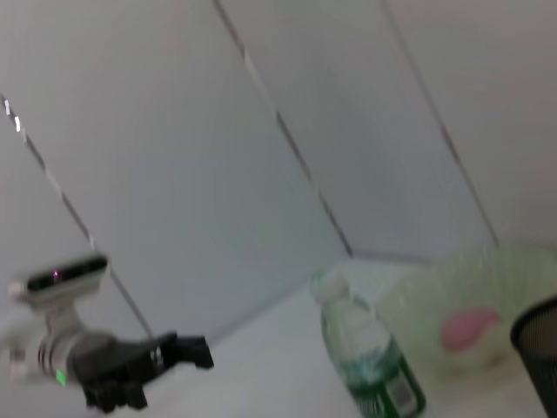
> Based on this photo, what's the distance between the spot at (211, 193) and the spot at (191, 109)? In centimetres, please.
17.2 centimetres
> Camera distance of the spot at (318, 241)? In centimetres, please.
117.9 centimetres
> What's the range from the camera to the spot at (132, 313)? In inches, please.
40.1 inches
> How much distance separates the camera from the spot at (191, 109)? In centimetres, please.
104.8 centimetres
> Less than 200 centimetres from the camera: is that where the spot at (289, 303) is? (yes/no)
Yes
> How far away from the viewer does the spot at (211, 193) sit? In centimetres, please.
107.0 centimetres
